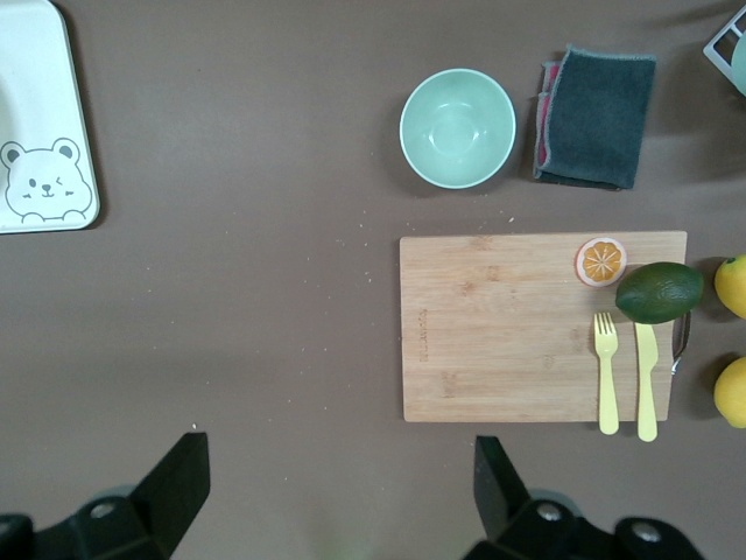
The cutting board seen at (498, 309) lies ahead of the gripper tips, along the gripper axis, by 37.9 cm.
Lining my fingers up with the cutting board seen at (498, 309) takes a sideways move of 16.2 cm right.
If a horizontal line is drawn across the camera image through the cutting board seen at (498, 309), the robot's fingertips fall below it.
